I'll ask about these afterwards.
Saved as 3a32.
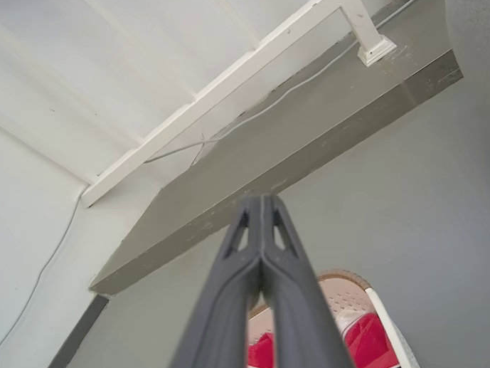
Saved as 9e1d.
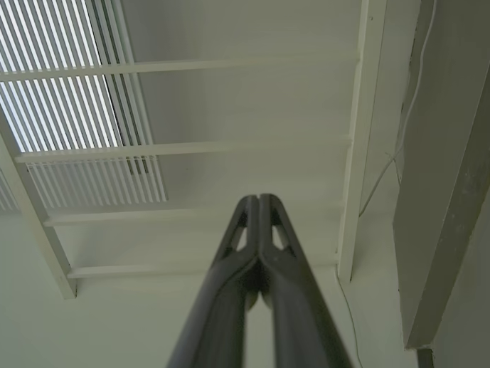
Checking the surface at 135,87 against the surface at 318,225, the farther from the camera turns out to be the surface at 318,225.
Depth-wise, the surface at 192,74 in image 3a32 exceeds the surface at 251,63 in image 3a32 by 238 millimeters.
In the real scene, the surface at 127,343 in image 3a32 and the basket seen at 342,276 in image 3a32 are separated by 685 millimeters, point to point.
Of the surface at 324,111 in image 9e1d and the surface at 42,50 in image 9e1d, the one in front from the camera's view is the surface at 42,50 in image 9e1d.
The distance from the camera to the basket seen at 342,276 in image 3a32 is 429 millimeters.
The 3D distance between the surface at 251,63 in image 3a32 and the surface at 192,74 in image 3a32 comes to 296 millimeters.
